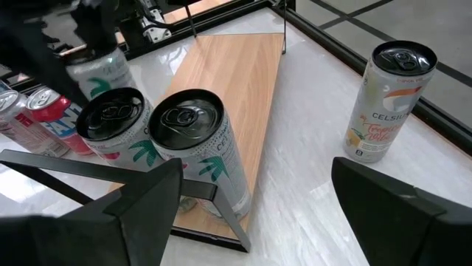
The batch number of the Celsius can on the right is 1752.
What is the depth value of the pale can at column 387, row 103? Report lengths in mm. Just the number.
245

left/right distance from the fingertips to the pale can at column 387, row 103
Report lengths in mm. Just the number. Use signs: + is left.
-148

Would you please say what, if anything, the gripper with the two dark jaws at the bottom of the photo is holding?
Nothing, its jaws are empty

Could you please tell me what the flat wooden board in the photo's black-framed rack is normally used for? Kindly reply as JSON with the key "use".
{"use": "holding or storing items as a shelf"}

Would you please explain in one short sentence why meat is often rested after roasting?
Resting lets the juices settle back through the meat so that it stays moist when sliced.

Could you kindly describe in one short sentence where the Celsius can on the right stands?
The Celsius can on the right is standing on the white surface, to the right of the wooden board.

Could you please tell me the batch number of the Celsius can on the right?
Batch number 1752

